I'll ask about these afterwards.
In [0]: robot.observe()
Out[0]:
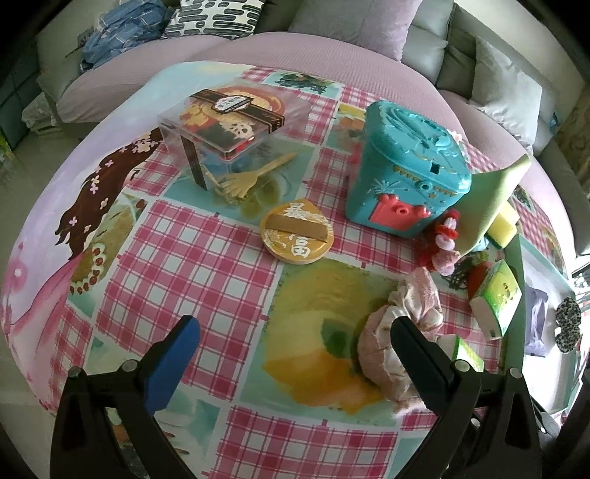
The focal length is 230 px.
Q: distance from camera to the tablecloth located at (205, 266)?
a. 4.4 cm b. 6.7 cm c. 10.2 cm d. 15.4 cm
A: d.
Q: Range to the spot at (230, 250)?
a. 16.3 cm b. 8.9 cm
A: a.
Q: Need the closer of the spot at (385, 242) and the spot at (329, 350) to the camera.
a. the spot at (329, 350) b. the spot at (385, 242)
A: a.
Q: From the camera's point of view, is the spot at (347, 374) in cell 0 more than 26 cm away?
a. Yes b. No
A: b.
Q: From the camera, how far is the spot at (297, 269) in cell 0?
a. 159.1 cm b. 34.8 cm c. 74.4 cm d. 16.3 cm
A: d.
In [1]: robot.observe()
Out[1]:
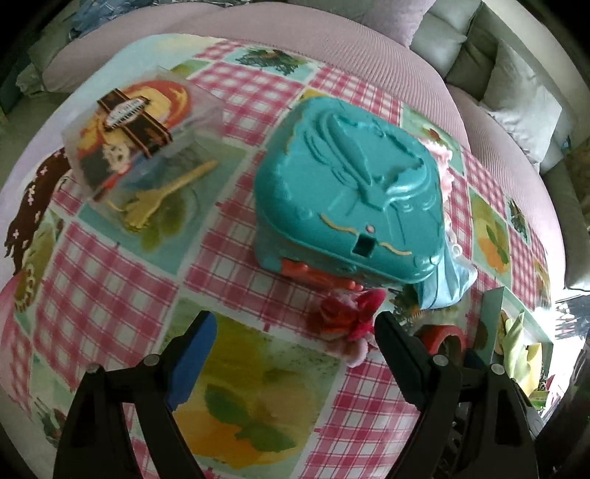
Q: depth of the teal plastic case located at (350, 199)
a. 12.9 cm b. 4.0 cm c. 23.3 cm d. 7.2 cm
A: d.
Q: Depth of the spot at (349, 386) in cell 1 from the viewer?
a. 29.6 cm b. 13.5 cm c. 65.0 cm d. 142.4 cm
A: b.
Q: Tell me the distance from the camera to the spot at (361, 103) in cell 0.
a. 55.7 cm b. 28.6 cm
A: b.
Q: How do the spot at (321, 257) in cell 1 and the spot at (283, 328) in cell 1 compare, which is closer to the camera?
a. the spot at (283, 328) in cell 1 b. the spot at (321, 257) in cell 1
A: b.
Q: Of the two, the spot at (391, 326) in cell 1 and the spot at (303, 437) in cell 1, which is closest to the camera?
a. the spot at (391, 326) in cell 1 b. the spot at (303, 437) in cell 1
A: a.
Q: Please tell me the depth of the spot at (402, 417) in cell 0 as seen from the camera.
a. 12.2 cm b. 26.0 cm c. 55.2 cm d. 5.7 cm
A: a.
